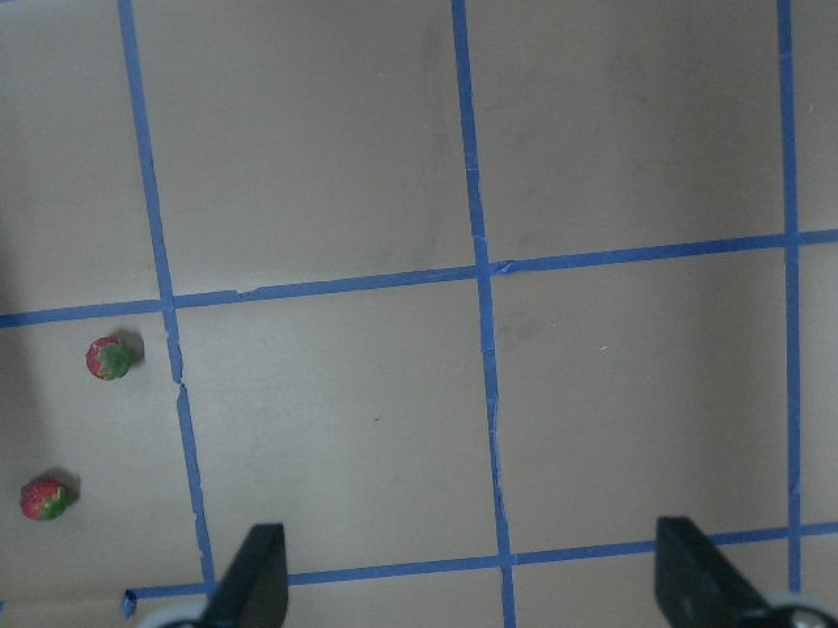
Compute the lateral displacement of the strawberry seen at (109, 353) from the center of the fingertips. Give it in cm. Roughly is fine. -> left: 25 cm
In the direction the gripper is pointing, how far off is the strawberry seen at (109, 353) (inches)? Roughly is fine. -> 11 in
